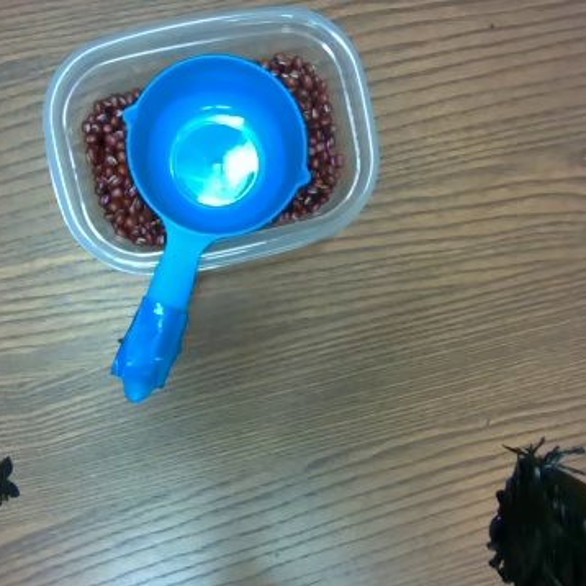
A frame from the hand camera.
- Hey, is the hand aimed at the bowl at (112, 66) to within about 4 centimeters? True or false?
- false
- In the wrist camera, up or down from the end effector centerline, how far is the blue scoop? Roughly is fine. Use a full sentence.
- Seen from the wrist camera, the blue scoop sits off the gripper axis vertically, at 3 centimeters up.
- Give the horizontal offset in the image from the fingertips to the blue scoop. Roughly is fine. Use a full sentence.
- The horizontal offset in the image from the tool tip to the blue scoop is 2 centimeters left.
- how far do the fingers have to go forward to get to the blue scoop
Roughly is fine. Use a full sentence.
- For the fingertips to be even with the blue scoop, the arm must advance 23 centimeters.
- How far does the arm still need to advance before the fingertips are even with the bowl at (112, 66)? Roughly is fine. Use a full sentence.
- Along the gripper's pointing direction, the bowl at (112, 66) lies ahead of the fingertips by 21 centimeters.
